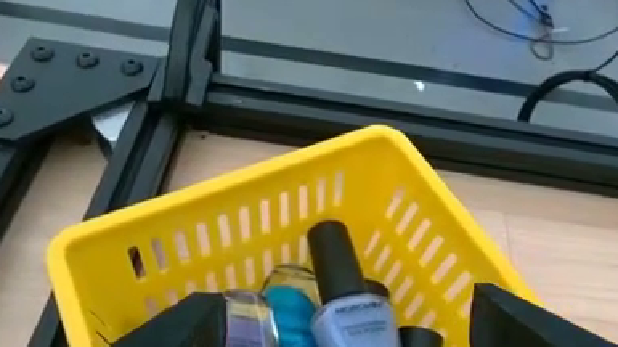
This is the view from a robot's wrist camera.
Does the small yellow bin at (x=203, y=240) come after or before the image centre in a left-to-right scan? before
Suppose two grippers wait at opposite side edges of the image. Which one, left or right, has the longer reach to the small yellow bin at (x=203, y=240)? right
